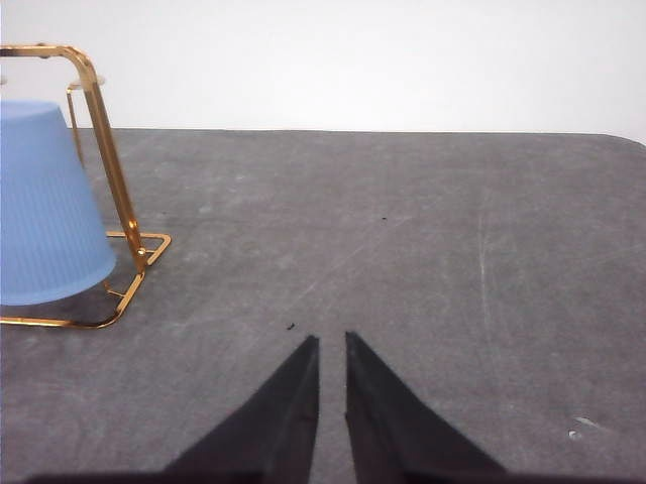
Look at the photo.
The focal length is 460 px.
point-to-point distance the surface at x=442, y=83–the surface at x=348, y=312:
0.45 m
point-to-point distance the surface at x=212, y=132–the surface at x=329, y=83:
0.19 m
point-to-point distance the surface at x=270, y=406–the surface at x=532, y=362:
0.25 m
range to the surface at x=212, y=132:
0.70 m
